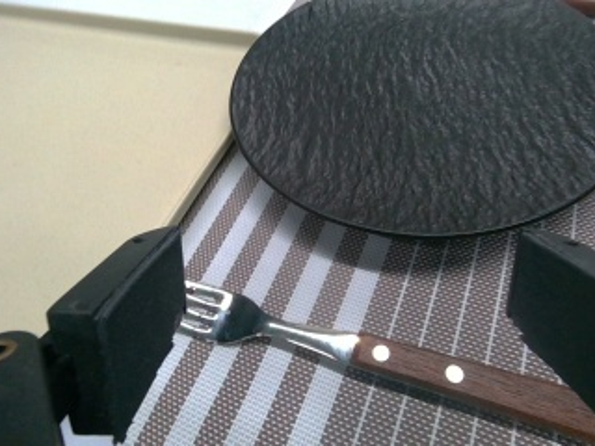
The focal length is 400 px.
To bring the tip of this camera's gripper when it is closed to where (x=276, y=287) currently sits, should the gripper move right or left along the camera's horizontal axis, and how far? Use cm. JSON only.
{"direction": "left", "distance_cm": 2.2}

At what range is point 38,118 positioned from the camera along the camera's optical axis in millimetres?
280

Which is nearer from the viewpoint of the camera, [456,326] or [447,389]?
[447,389]

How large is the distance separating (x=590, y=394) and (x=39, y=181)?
0.279 metres

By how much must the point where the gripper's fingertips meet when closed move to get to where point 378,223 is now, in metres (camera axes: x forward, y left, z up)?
(0.061, -0.023, 0.008)

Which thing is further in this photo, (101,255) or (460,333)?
(101,255)

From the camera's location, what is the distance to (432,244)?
18.9cm

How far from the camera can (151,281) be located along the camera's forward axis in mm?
80

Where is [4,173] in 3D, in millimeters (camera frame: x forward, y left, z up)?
(255, 183, 31)

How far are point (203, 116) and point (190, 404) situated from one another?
172 mm

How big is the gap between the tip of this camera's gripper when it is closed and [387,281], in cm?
7.8

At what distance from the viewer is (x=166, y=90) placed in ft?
0.913

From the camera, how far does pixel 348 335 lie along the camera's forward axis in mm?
164

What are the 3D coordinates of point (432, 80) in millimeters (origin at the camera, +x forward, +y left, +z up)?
(232, -78, 82)

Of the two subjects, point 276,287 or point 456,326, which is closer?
point 456,326

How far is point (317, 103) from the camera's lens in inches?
9.12

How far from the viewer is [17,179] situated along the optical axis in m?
0.251

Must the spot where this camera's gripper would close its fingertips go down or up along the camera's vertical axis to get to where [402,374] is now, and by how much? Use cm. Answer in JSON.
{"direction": "down", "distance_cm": 4.8}

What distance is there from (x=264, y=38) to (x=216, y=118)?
0.060 m

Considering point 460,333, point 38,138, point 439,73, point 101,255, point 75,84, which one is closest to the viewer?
point 460,333

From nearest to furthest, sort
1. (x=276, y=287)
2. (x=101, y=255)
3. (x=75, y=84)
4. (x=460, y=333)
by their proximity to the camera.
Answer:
(x=460, y=333) < (x=276, y=287) < (x=101, y=255) < (x=75, y=84)

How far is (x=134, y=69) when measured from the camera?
0.296m

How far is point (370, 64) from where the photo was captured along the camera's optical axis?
24.6 cm

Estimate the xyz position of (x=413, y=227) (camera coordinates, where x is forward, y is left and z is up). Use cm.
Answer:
(16.9, -4.9, -0.2)

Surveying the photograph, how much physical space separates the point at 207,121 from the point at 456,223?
6.49 inches

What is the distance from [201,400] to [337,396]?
0.182 ft

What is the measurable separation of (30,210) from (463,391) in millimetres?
243
